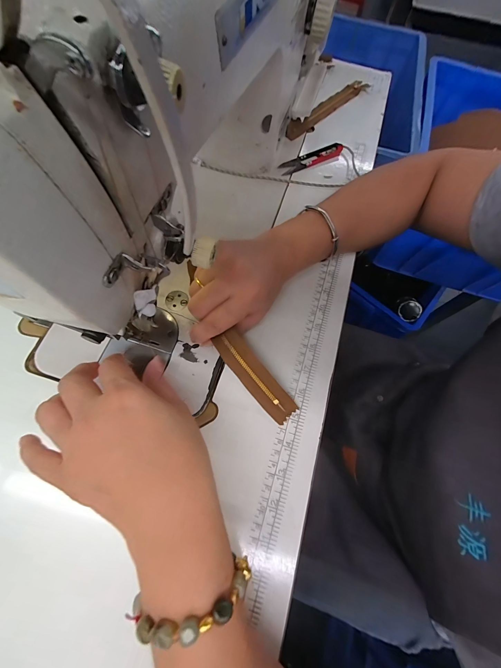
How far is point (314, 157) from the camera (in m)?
0.39
